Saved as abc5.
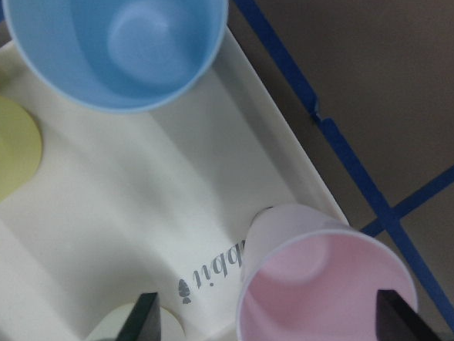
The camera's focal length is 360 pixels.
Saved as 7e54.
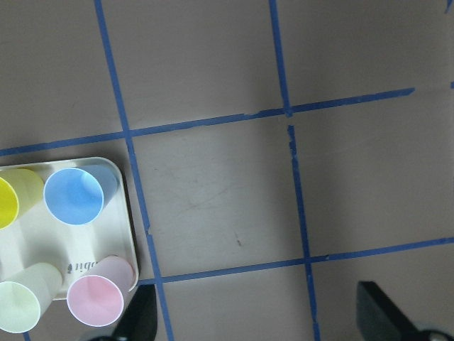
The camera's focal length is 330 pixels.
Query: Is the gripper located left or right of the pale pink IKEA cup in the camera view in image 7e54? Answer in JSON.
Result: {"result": "right"}
